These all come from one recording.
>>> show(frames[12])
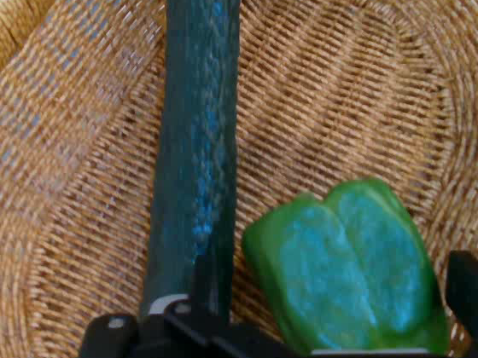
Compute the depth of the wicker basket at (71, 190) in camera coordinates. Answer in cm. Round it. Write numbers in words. twenty-eight centimetres
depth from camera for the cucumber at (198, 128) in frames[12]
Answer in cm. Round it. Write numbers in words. twenty-three centimetres
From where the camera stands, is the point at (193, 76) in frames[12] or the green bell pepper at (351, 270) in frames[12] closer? the green bell pepper at (351, 270) in frames[12]
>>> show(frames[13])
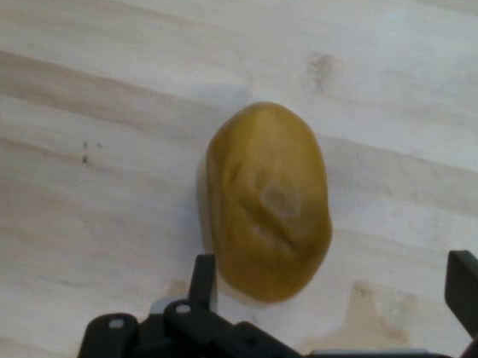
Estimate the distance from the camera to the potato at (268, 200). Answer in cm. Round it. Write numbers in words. twenty-two centimetres
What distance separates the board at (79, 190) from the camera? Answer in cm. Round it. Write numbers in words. twenty-seven centimetres
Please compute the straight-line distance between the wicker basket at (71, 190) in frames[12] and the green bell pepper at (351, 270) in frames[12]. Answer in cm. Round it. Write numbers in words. sixteen centimetres
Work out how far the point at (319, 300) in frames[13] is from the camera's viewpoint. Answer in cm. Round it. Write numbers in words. twenty-six centimetres
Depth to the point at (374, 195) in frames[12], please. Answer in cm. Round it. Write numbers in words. twenty centimetres
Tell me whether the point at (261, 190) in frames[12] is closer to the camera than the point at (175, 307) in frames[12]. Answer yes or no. no
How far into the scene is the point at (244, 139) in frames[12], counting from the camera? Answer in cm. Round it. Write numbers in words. twenty-nine centimetres
